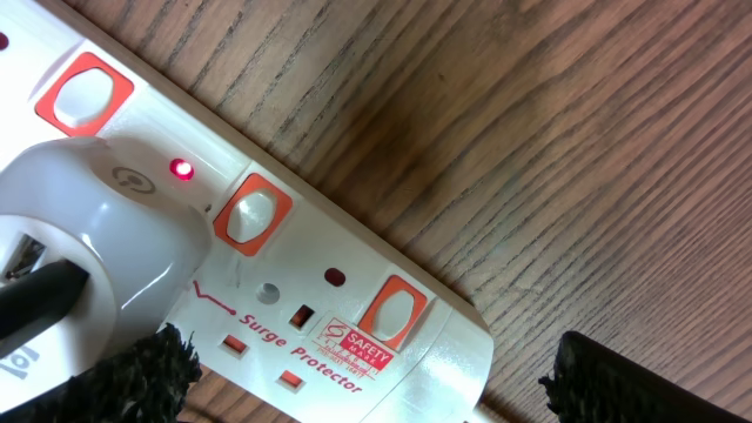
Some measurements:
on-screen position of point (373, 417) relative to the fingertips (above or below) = below
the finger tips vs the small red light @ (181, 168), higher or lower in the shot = lower
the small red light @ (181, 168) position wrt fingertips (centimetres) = left 5.6; up 3.6; forward 3.3
